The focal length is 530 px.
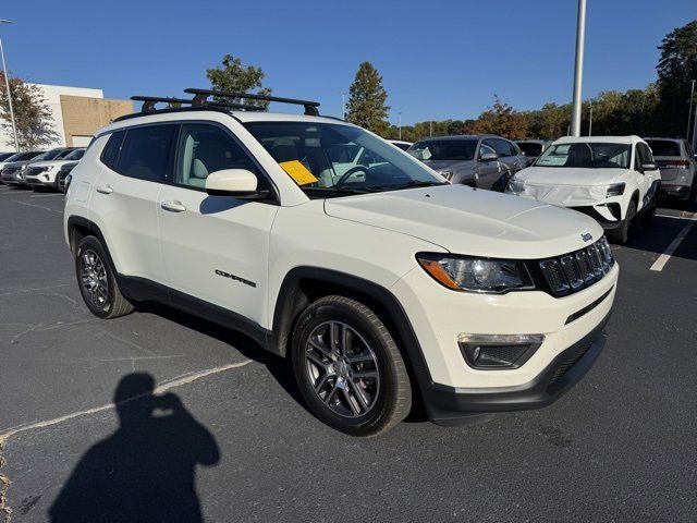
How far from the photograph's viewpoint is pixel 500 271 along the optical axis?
2447 mm

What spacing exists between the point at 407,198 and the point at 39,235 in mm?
9218

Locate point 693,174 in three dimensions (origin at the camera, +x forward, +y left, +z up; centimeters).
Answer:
(1232, -802, 201)

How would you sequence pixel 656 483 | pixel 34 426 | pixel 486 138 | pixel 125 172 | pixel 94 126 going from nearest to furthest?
pixel 656 483
pixel 34 426
pixel 125 172
pixel 486 138
pixel 94 126

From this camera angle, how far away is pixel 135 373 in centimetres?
382

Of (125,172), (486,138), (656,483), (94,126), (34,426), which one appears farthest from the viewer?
(94,126)

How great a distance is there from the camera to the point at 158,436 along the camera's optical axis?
301 centimetres

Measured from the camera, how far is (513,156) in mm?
12227

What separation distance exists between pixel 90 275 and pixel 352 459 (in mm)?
3382

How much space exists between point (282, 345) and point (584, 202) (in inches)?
242

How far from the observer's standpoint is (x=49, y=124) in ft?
138

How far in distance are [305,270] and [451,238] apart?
83cm

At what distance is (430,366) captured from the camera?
2.52m

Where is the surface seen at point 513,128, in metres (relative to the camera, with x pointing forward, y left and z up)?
(44.97, -14.01, 11.33)

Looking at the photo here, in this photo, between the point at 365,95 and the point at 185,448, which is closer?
the point at 185,448

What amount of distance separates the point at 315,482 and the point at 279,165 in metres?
1.81

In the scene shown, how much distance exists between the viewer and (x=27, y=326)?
4.86m

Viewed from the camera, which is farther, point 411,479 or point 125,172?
point 125,172

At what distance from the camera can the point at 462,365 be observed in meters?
2.47

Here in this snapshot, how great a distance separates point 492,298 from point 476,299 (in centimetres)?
7

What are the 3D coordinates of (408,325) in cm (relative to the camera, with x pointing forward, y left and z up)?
(252, -29, -30)

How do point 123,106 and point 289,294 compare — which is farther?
point 123,106

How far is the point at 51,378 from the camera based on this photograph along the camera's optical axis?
376 cm
